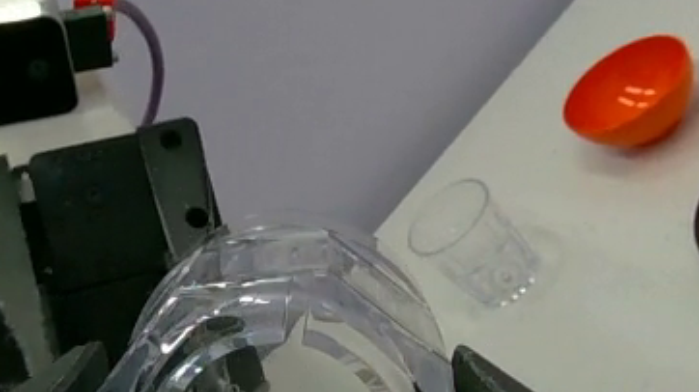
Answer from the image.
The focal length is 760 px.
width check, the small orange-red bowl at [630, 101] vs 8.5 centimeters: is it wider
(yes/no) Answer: Yes.
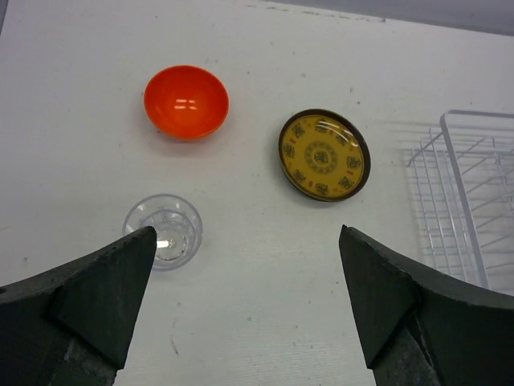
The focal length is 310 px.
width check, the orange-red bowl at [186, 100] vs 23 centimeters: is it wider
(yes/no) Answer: No.
